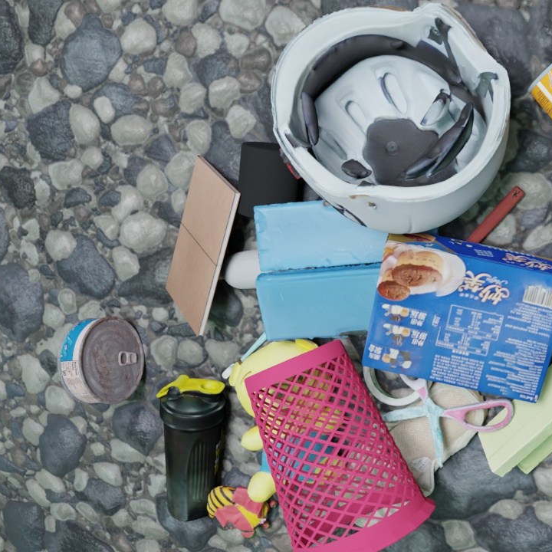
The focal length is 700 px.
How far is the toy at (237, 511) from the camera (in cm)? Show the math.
Edge pixels: (208, 496), (270, 523)
True size: about 10.1 cm
Size in the image = sqrt((270 - 208)^2 + (523 - 496)^2) = 68 px
Distance from the camera = focal length * true size / size in the image = 700 * 10.1 / 68 = 104.0 cm
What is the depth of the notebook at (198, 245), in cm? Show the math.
Edge pixels: (221, 173), (184, 319)
True size: about 20.6 cm
Size in the image = sqrt((221 - 184)^2 + (319 - 173)^2) = 151 px
Distance from the camera = focal length * true size / size in the image = 700 * 20.6 / 151 = 95.5 cm
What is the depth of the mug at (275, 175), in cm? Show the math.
Edge pixels: (251, 141), (251, 217)
True size: about 9.8 cm
Size in the image = 217 - 141 = 76 px
Distance from the camera = focal length * true size / size in the image = 700 * 9.8 / 76 = 90.3 cm
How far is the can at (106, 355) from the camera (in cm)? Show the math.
Edge pixels: (103, 317), (103, 404)
True size: about 13.0 cm
Size in the image = 404 - 317 = 87 px
Distance from the camera = focal length * true size / size in the image = 700 * 13.0 / 87 = 104.6 cm
